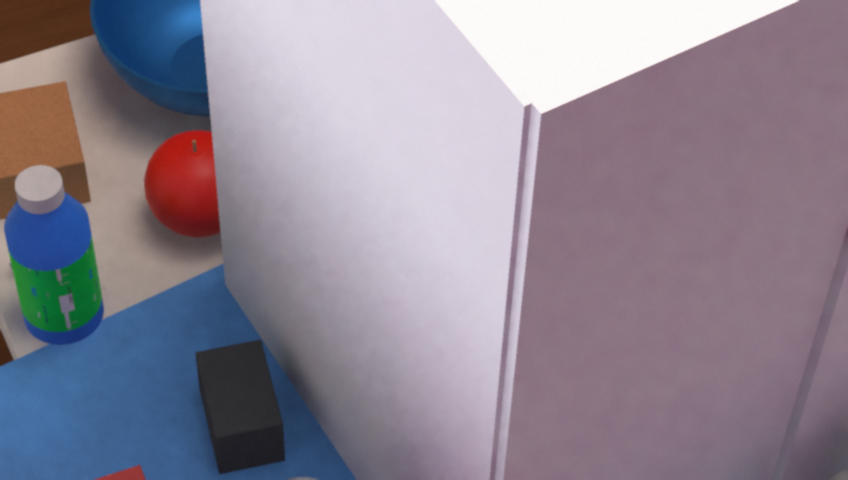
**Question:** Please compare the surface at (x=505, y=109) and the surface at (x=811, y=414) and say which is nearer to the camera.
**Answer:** surface at (x=505, y=109)

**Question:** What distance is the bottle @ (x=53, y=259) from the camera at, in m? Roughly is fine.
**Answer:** 1.3

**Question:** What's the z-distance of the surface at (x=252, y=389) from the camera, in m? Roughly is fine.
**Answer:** 1.3

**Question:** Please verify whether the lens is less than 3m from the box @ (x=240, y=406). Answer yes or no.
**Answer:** Yes

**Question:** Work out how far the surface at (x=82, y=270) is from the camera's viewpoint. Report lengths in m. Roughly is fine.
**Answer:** 1.3

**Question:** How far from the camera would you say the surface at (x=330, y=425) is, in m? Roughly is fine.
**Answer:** 1.3

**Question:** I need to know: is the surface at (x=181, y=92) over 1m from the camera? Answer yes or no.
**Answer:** Yes

